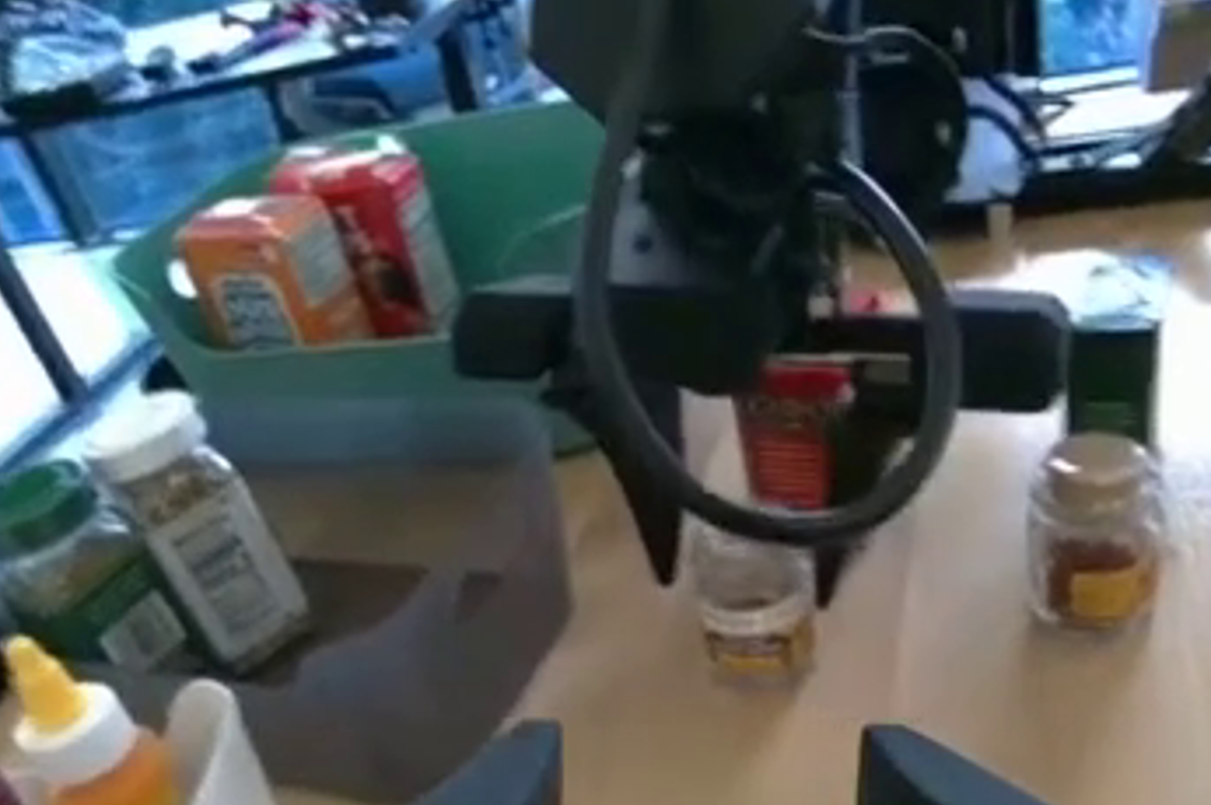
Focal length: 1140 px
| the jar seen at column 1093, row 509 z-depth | 35 centimeters. |
